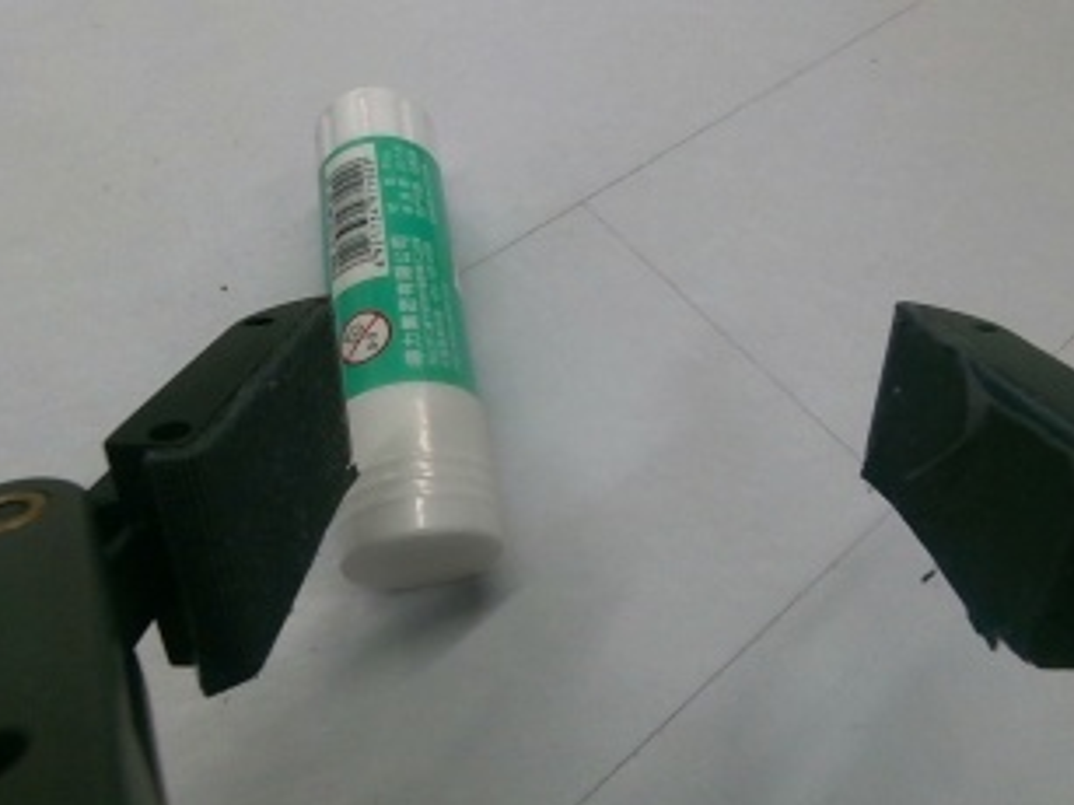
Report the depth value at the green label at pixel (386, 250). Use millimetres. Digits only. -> 131
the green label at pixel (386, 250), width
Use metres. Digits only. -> 0.020
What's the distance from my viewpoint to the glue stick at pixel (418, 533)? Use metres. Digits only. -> 0.109
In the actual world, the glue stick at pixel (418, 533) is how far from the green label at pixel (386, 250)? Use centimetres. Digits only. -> 5.2
